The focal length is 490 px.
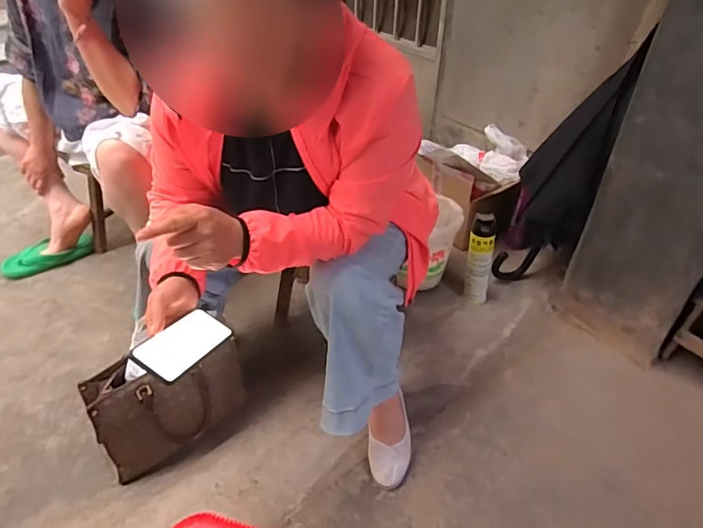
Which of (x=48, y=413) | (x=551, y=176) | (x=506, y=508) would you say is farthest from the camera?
(x=551, y=176)

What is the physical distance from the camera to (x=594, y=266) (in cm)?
118.4

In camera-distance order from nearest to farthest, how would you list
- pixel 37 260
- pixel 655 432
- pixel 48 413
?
pixel 655 432
pixel 48 413
pixel 37 260

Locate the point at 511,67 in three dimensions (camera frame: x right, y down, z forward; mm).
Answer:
(458, -564, 1399)

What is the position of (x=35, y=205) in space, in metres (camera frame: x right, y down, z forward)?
(-1.164, -0.217, 1.795)

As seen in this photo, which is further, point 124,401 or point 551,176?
point 551,176

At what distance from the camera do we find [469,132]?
1637 millimetres

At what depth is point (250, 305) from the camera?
138.6 cm

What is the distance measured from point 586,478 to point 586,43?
3.356ft

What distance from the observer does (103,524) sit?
92.1cm

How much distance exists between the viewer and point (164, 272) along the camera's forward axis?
769 mm

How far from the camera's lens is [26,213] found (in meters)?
1.763

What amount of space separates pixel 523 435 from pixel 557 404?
0.119 m

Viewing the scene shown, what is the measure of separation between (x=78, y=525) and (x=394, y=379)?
0.662 meters

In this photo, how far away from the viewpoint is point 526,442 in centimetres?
100.5

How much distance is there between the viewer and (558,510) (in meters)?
0.895

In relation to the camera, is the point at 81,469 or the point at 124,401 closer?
the point at 124,401

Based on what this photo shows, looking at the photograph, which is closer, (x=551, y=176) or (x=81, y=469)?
(x=81, y=469)

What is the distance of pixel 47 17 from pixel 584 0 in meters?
1.268

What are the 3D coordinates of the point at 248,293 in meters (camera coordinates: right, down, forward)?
(-0.302, 0.086, 1.424)

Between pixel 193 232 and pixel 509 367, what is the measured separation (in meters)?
0.860

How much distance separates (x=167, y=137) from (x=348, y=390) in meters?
0.505

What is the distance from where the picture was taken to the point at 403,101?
2.184ft
